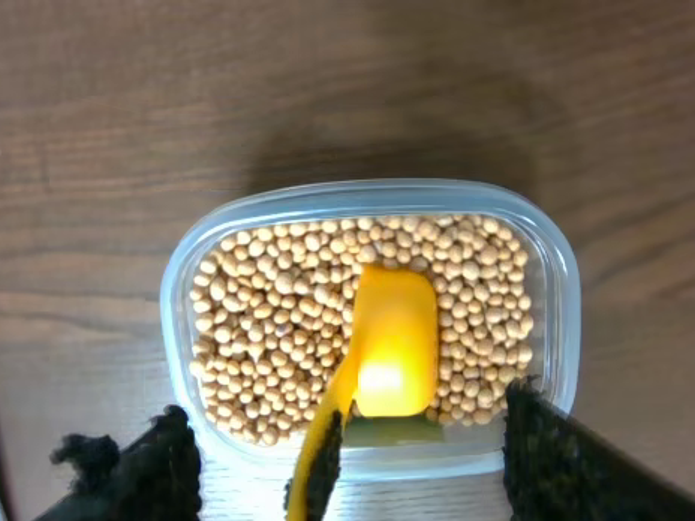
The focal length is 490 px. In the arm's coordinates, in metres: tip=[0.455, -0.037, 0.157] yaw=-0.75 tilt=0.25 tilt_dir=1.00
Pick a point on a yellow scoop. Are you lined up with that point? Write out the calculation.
Yellow scoop: at (385, 376)
Going straight down, the gripper lands at: (346, 300)
Gap right in the image: about 0.016 m
Gap up in the image: about -0.021 m
Image right, in the arm's axes = (cos(yaw), sin(yaw)) = (cos(-0.75), sin(-0.75)) = (0.732, -0.682)
Image up, in the arm's axes = (-sin(yaw), cos(yaw)) = (0.682, 0.732)
Move = gap right * image right + gap up * image up = 0.016 * (0.732, -0.682) + (-0.021) * (0.682, 0.732) = (-0.003, -0.026) m
Target = tip + move = (0.455, -0.037) + (-0.003, -0.026) = (0.452, -0.063) m
Length of the move = sqrt((-0.003)^2 + (-0.026)^2) = 0.026 m
Lined up (within 0.02 m)? 0.026 >= 0.02, so no
